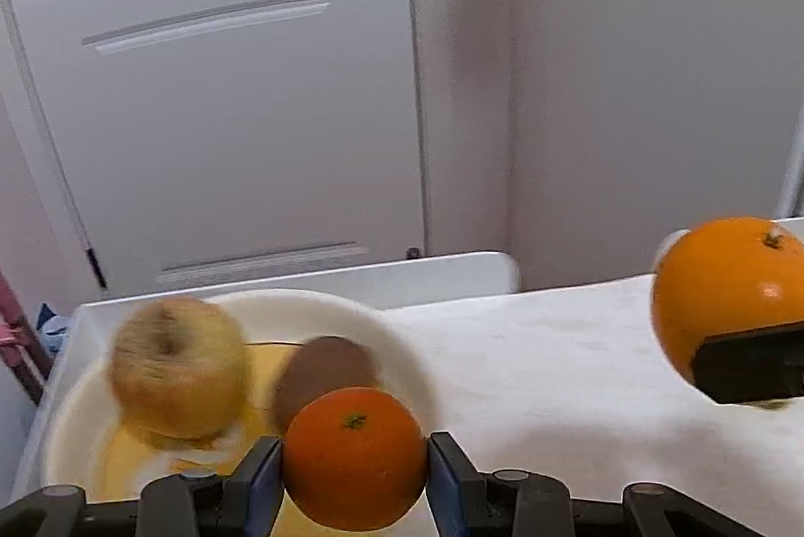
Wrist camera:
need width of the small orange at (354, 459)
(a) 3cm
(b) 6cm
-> (a) 3cm
